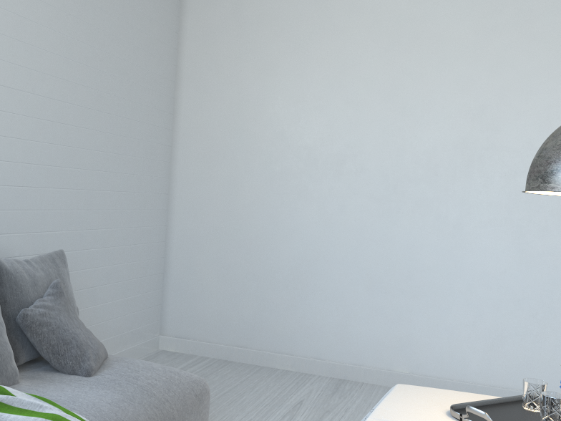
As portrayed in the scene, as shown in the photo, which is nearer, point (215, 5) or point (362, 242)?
point (362, 242)

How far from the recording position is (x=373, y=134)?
533 cm

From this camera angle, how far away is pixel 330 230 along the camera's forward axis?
5437mm

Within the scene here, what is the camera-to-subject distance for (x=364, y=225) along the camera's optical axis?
17.6ft

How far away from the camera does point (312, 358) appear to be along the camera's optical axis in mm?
5487

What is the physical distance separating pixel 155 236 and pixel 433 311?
2500mm

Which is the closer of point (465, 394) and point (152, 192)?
point (465, 394)

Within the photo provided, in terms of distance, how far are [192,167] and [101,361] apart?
9.13 feet

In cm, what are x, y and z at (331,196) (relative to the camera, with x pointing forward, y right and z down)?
(543, 43, -12)

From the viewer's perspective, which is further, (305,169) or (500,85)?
(305,169)

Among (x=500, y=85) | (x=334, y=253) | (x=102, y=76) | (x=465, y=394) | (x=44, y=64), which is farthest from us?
(x=334, y=253)

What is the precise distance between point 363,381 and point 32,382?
10.0ft

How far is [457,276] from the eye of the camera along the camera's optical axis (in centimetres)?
514

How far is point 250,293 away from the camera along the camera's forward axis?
18.5 feet

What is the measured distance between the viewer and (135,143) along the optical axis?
5253 mm

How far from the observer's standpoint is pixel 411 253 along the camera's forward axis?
5.24m

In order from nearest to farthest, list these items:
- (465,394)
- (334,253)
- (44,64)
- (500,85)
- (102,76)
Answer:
(465,394) → (44,64) → (102,76) → (500,85) → (334,253)

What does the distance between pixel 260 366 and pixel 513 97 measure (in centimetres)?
305

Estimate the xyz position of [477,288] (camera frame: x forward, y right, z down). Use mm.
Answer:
(5096, 1566, 618)

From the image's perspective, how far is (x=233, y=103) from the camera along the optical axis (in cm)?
569

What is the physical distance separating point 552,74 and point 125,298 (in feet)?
12.5

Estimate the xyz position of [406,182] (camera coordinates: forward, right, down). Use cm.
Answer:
(525, 103, -22)

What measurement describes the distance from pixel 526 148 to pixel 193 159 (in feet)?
9.24
